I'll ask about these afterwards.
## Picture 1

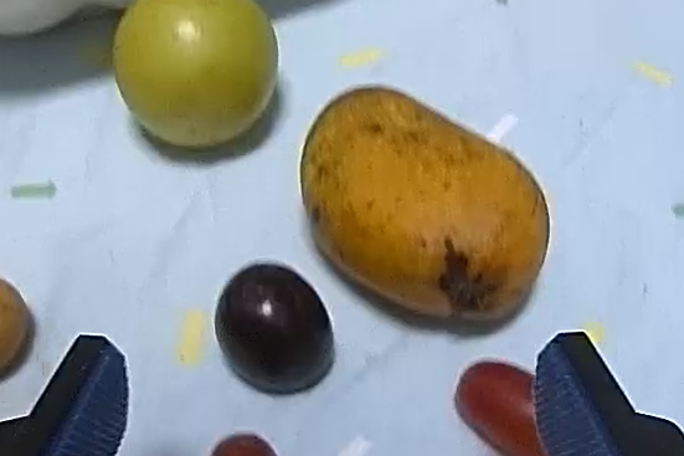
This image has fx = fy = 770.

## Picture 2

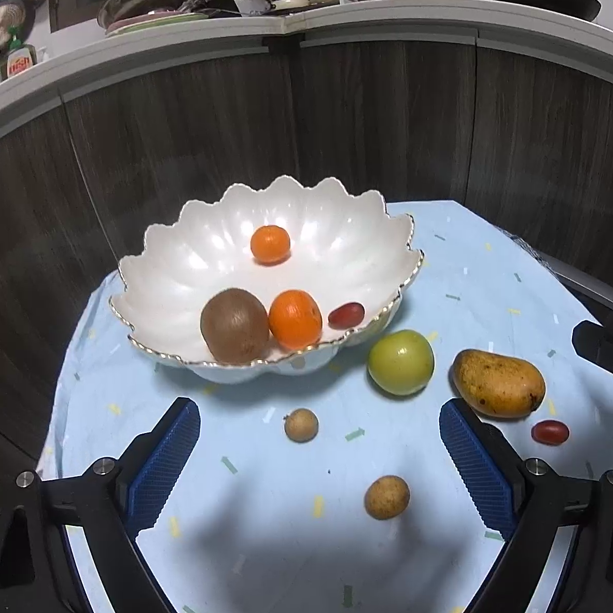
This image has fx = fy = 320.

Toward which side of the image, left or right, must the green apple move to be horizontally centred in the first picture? Right.
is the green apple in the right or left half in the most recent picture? Right.
